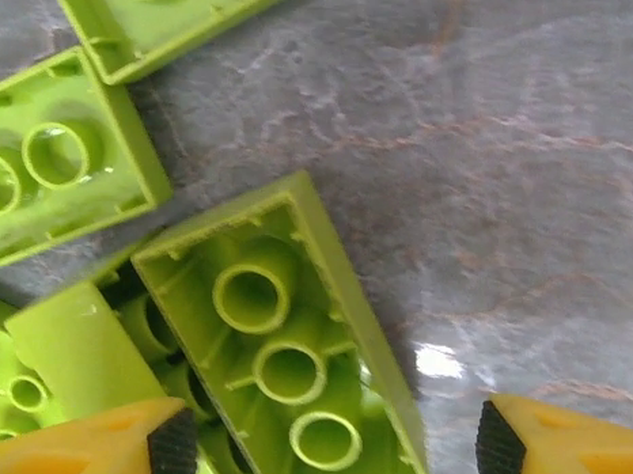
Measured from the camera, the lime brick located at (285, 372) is 4.1 inches away.
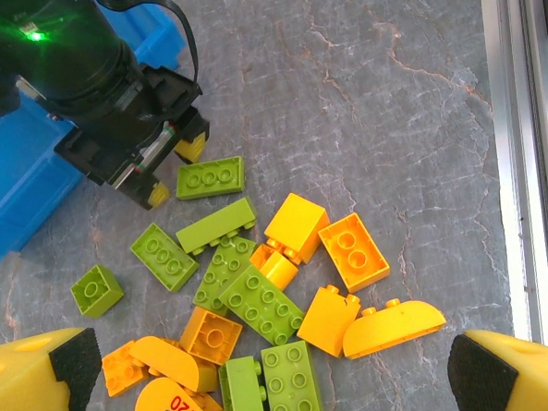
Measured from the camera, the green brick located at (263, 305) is 9.8 inches away.
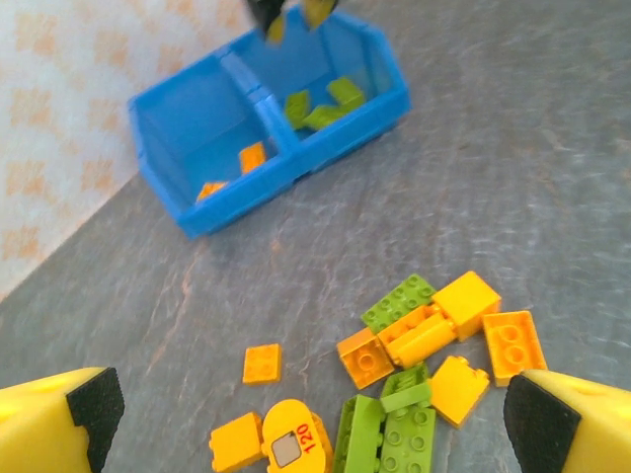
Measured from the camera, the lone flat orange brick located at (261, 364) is 13.7 inches away.
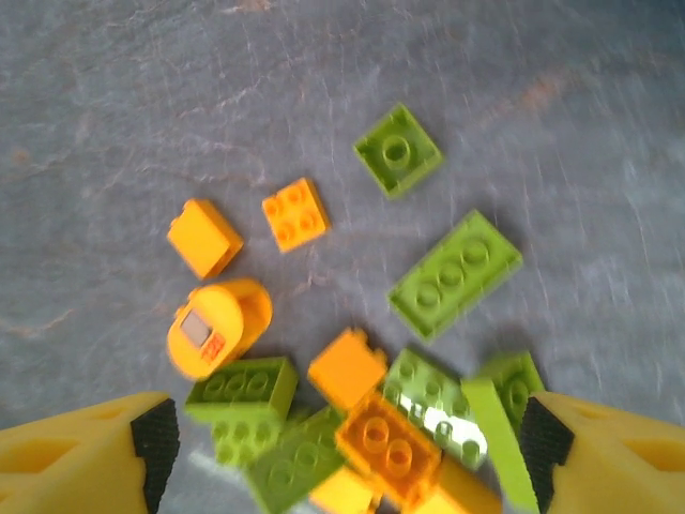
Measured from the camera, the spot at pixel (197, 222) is 10.0 inches away.
